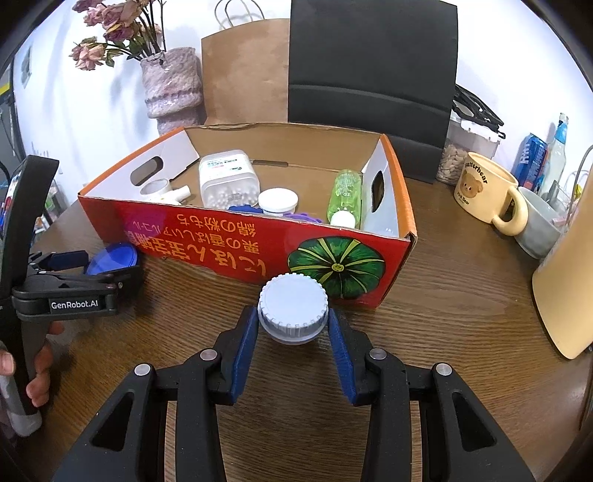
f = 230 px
Question: Would a left-to-right scan of this photo reach the yellow bear mug before the white ribbed cap at (293,301)?
Answer: no

Question: If the camera's far clipping plane were pulled steadily inward, which of the green bottle at (344,201) or the white ribbed cap at (293,301) would get clipped first?
Answer: the green bottle

Question: The gripper is over the yellow bear mug and must go to the round blue lid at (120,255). Which way across the image should it move, right or left?
Answer: left

Question: Along the camera's left-right direction, which way would the round blue lid have to move to get closer to the white ribbed cap at (293,301): right or left?
Answer: right

Question: Should the photographer's focus distance for the white ribbed cap at (293,301) be set nearer or farther compared with that for the round blue lid?
Answer: nearer

